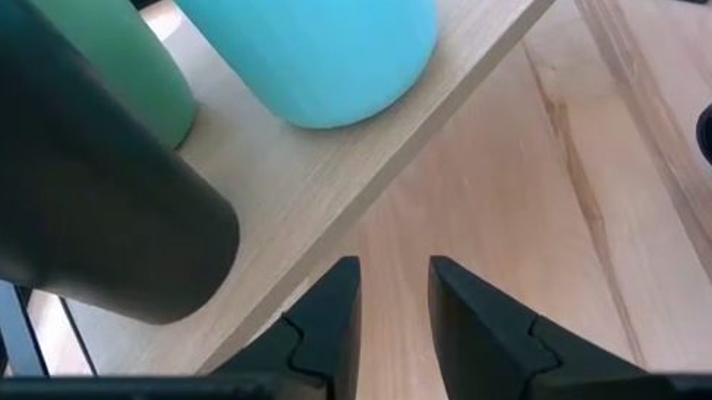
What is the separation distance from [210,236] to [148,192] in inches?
1.24

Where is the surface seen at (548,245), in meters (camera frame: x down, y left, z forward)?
(0.028, -0.117, 0.289)

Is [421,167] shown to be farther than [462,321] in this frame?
Yes

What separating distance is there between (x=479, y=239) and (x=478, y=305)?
237 millimetres

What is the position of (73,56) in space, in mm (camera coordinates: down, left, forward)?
(-40, 78, 130)

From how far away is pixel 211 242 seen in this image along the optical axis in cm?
17.4

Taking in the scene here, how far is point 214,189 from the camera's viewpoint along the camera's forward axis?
210 mm

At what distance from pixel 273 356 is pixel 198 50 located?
0.250m

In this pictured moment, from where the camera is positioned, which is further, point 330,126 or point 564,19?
point 564,19

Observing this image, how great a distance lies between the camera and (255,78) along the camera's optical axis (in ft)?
0.544

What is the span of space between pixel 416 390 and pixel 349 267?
205mm

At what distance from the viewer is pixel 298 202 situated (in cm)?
18.7

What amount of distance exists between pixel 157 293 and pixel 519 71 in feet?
1.009

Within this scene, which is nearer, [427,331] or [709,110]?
[709,110]

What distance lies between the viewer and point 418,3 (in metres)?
0.164

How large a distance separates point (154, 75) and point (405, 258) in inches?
7.52

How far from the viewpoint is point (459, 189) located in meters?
0.332

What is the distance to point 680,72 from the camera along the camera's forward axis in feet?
1.022

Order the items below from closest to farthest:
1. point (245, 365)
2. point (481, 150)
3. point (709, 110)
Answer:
point (245, 365) < point (709, 110) < point (481, 150)

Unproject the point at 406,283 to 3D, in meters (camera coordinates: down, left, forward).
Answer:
(0.055, -0.033, 0.313)

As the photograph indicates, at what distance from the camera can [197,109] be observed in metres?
0.245

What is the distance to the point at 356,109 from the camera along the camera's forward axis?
17.7 cm

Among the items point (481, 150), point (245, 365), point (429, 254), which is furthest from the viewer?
point (481, 150)
